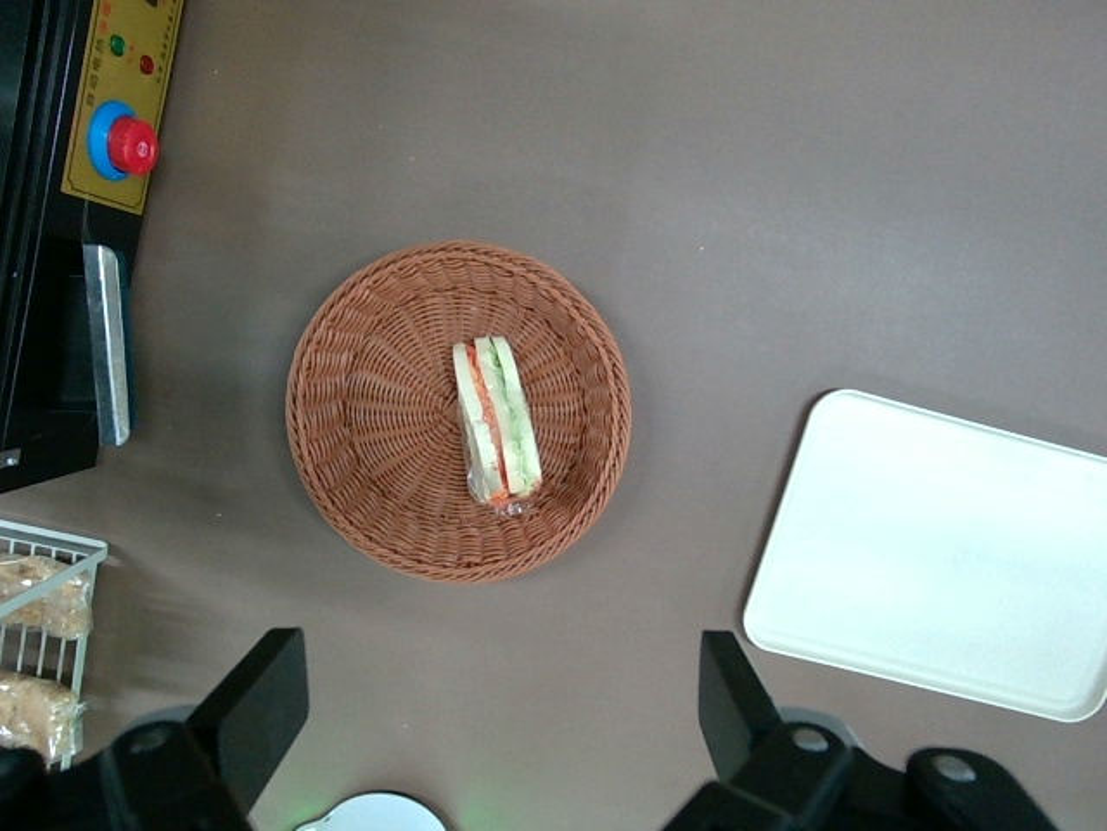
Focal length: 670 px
An instruction says 'move ___ from the sandwich to reach the red button at (120, 142)' in the camera's view. Which word would make it wrong, right or left? Answer: right
Starting from the centre of the picture, which direction leads toward the cream tray at (943, 554), right or left? Answer: right
Mirror the photo across its vertical centre line. From the red button at (120, 142), which way is the sandwich now, left or right? Answer: left
